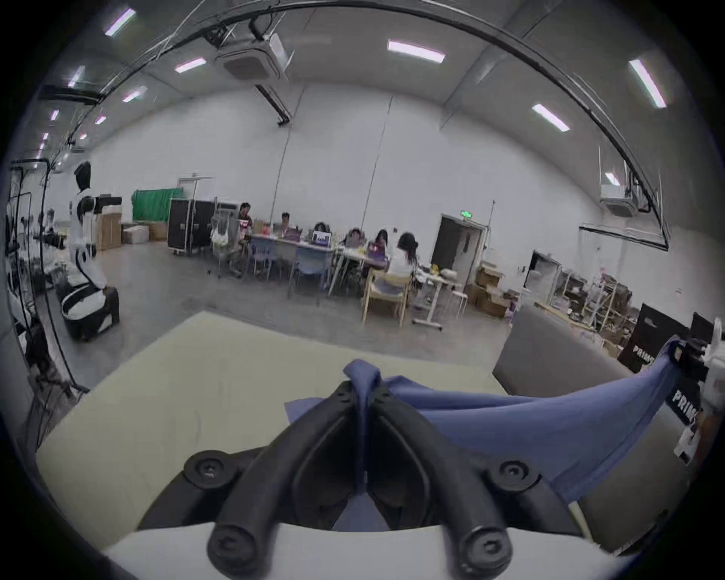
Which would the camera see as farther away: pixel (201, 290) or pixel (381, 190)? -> pixel (381, 190)
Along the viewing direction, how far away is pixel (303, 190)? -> 5.30 meters
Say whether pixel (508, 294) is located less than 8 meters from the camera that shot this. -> yes
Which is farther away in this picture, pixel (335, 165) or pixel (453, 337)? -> pixel (335, 165)
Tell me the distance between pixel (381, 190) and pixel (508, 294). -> 4.41 meters
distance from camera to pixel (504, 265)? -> 5.94 meters
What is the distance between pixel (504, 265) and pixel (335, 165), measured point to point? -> 5.93 meters
